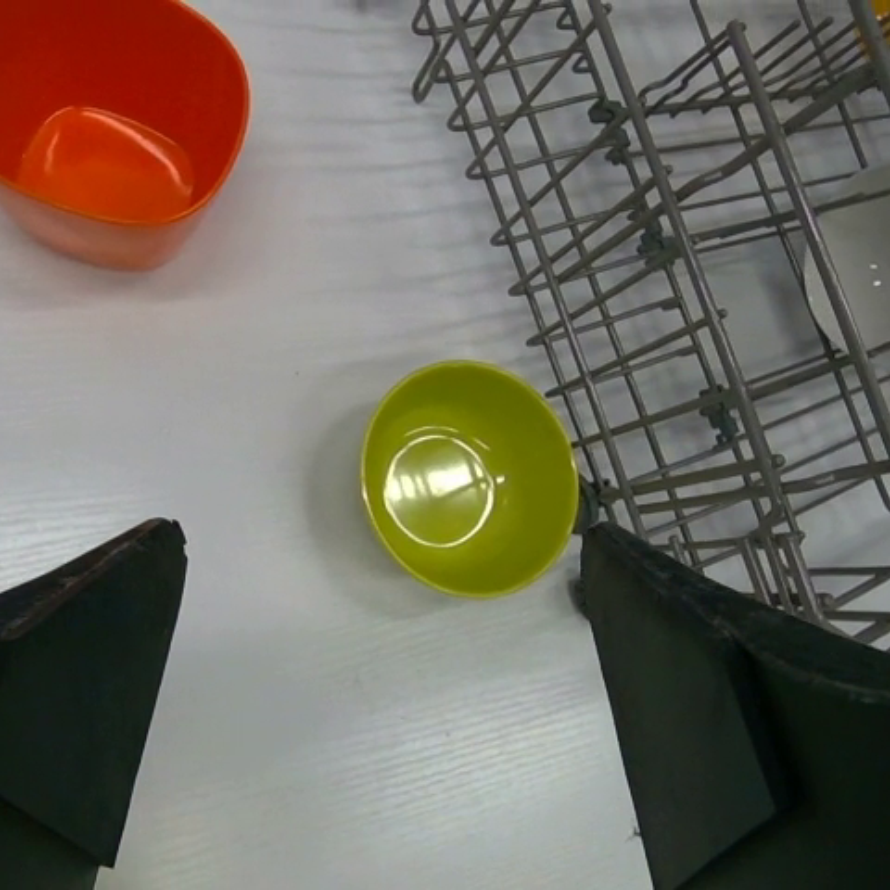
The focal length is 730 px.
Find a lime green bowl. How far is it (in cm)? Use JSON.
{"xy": [468, 455], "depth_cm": 38.5}
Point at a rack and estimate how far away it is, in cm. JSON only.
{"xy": [661, 190], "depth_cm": 26.9}
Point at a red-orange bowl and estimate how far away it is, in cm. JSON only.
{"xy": [97, 112], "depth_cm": 34.9}
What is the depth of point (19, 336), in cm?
32.4
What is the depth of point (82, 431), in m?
0.33
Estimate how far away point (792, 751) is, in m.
0.07
